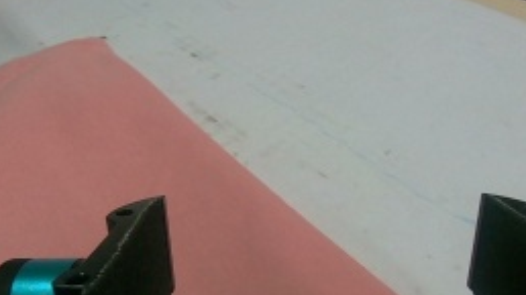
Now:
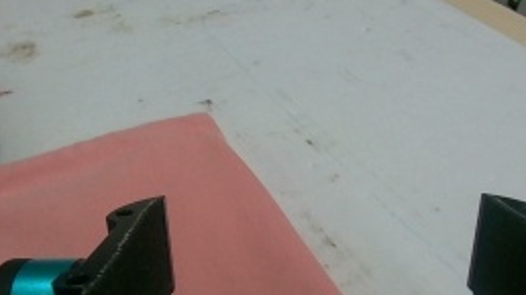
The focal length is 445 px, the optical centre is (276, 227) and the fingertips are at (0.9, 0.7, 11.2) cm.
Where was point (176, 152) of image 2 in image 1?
[76, 76]
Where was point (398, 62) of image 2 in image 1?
out of view
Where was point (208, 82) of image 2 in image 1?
[102, 23]
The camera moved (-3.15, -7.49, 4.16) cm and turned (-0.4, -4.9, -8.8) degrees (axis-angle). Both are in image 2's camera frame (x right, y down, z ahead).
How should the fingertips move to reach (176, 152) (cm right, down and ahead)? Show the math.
Match in image 1: (76, 76)
Lens distortion: small
With the camera's turn undone = (76, 76) rotated by (0.4, 4.9, 8.8) degrees = (144, 52)
Disparity in y = 52 - 152 = -100 px
Pixels from centre = 52 - 227 = -175 px
Depth = (focal length · move down - pixels from centre · move ahead) / disparity = (445 · (-7.49) - (-175) · 4.16) / (-100) = (-3333.05 - (-728)) / (-100) = -2605.05 / (-100) = 26.1 cm
Right of the camera = (x - centre x) · depth / focal length = (176 - 276) · 26.1 / 445 = -5.9 cm
Down from the camera = (y - centre y) · depth / focal length = (152 - 227) · 26.1 / 445 = -4.4 cm
From the fingertips = (right, down, depth) - fingertips = (-5.9, -4.4, 26.1) - (0.9, 0.7, 11.2) = (-6.8, -5.1, 14.9) cm
Between the fingers? no
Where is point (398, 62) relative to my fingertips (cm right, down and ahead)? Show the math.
Match in image 1: out of view, so can't triangulate
Depth by eye ≈ 32.4 cm
Right of the camera = (x - centre x) · depth / focal length = (398 - 276) · 32.4 / 445 = 8.9 cm
Down from the camera = (y - centre y) · depth / focal length = (62 - 227) · 32.4 / 445 = -12.0 cm
From the fingertips = (right, down, depth) - fingertips = (8.9, -12.0, 32.4) - (0.9, 0.7, 11.2) = (8.0, -12.7, 21.2) cm
Between the fingers? no
